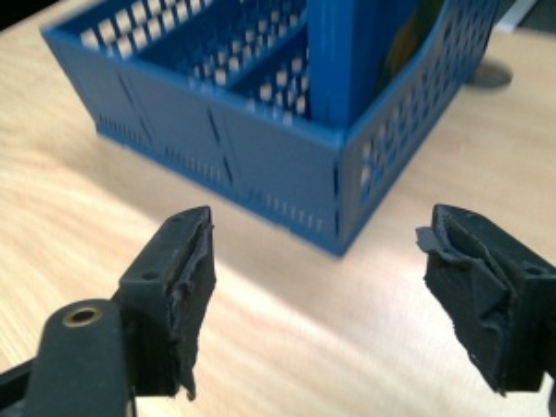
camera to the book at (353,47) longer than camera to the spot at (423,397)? yes
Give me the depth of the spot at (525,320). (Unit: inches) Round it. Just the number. 3
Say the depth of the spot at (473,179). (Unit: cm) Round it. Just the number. 27
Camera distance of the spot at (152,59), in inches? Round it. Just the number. 13
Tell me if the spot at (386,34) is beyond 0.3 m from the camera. no
